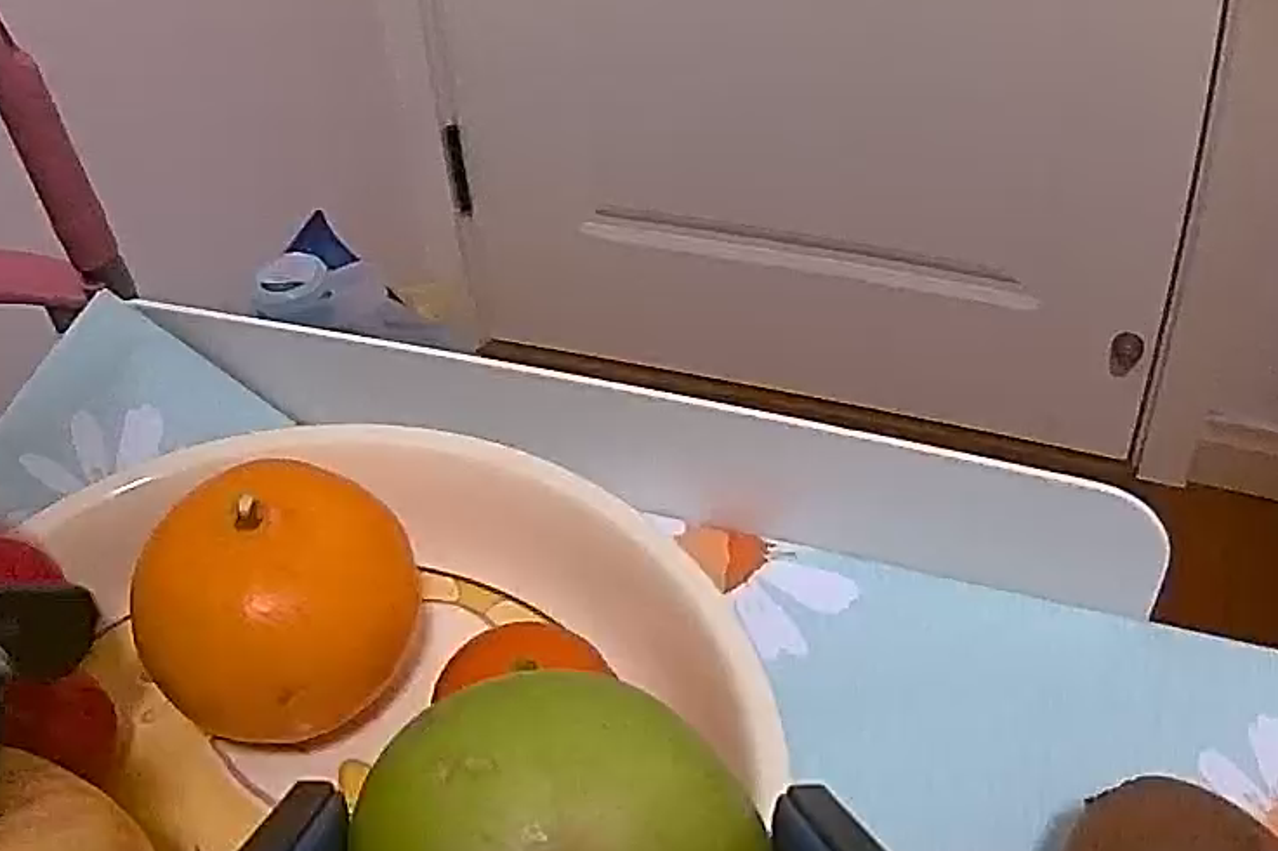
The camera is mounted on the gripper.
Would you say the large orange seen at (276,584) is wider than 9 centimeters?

no

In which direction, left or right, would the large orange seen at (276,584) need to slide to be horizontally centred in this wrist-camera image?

right

